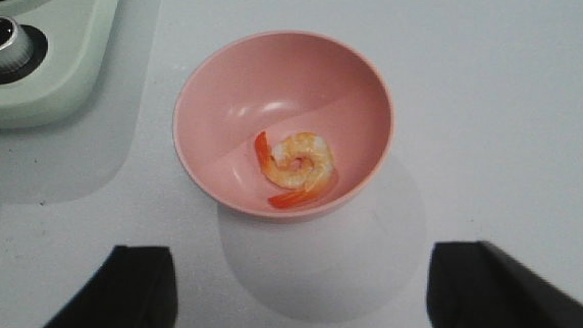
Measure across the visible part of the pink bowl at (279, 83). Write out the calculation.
True size ≈ 13.2 cm
Opposite edges: (173, 126), (392, 126)
Apparent size = 392 − 173 = 219 px
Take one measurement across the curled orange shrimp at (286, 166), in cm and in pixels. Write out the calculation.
True size ≈ 4.8 cm
Opposite edges: (262, 173), (331, 155)
Apparent size = √((331 − 262)² + (173 − 155)²) = 71 px
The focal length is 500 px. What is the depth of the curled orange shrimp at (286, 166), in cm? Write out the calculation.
Depth = focal length × true size ÷ apparent size = 500 × 4.8 ÷ 71 = 33.8 cm
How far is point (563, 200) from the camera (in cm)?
33.6
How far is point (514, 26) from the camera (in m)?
0.413
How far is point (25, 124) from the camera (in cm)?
34.1
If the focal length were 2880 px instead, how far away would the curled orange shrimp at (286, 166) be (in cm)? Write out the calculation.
Depth = focal length × true size ÷ apparent size = 2880 × 4.8 ÷ 71 = 194.7 cm
